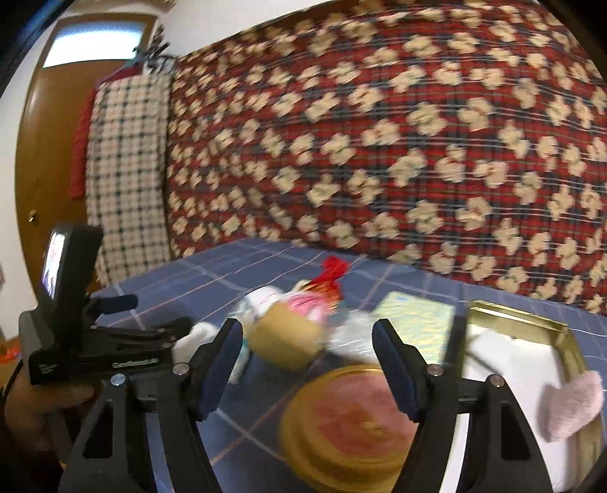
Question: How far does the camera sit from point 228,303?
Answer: 36.3cm

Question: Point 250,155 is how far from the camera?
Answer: 60.9cm

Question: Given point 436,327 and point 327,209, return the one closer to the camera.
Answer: point 436,327

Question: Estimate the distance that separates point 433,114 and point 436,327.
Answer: 40.1cm

